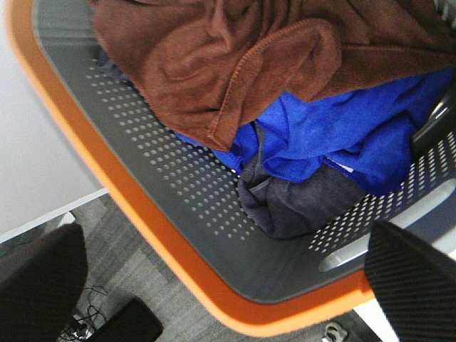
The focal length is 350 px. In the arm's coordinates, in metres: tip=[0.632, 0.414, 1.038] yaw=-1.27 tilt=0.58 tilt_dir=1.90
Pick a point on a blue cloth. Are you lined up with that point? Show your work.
Blue cloth: at (342, 136)
Where the gripper would land: (368, 115)
Gap right in the picture ~ -0.017 m
Gap up in the picture ~ -0.020 m
Picture right, in the arm's axes = (cos(yaw), sin(yaw)) = (cos(-1.27), sin(-1.27)) = (0.296, -0.955)
Picture up, in the arm's axes = (-sin(yaw), cos(yaw)) = (0.955, 0.296)
Move = gap right * picture right + gap up * picture up = -0.017 * (0.296, -0.955) + (-0.020) * (0.955, 0.296) = (-0.024, 0.010) m
Target = tip + move = (0.632, 0.414) + (-0.024, 0.010) = (0.608, 0.424) m
Length of the move = sqrt((-0.024)**2 + 0.010**2) = 0.026 m
Lined up (within 0.02 m)? 0.026 >= 0.02, so no
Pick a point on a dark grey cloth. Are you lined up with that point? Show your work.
Dark grey cloth: at (299, 203)
Where the gripper would land: (368, 115)
Gap right in the picture ~ -0.048 m
Gap up in the picture ~ -0.097 m
Picture right, in the arm's axes = (cos(yaw), sin(yaw)) = (cos(-1.27), sin(-1.27)) = (0.296, -0.955)
Picture up, in the arm's axes = (-sin(yaw), cos(yaw)) = (0.955, 0.296)
Move = gap right * picture right + gap up * picture up = -0.048 * (0.296, -0.955) + (-0.097) * (0.955, 0.296) = (-0.107, 0.017) m
Target = tip + move = (0.632, 0.414) + (-0.107, 0.017) = (0.525, 0.431) m
Length of the move = sqrt((-0.107)**2 + 0.017**2) = 0.108 m
Lined up (within 0.02 m)? 0.108 >= 0.02, so no
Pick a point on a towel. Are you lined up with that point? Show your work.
Towel: at (214, 64)
Where the gripper would land: (368, 115)
Gap right in the picture ~ -0.146 m
Gap up in the picture ~ 0.030 m
Picture right, in the arm's axes = (cos(yaw), sin(yaw)) = (cos(-1.27), sin(-1.27)) = (0.296, -0.955)
Picture up, in the arm's axes = (-sin(yaw), cos(yaw)) = (0.955, 0.296)
Move = gap right * picture right + gap up * picture up = -0.146 * (0.296, -0.955) + 0.030 * (0.955, 0.296) = (-0.015, 0.148) m
Target = tip + move = (0.632, 0.414) + (-0.015, 0.148) = (0.617, 0.562) m
Length of the move = sqrt((-0.015)**2 + 0.148**2) = 0.149 m
Lined up (within 0.02 m)? 0.149 >= 0.02, so no
